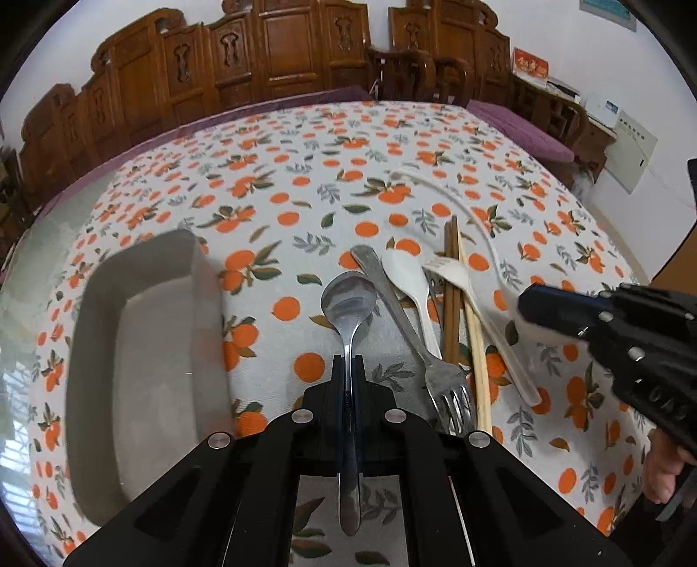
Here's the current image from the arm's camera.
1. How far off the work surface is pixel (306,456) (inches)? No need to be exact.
3
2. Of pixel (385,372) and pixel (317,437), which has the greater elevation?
pixel (317,437)
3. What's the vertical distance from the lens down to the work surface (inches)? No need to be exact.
7
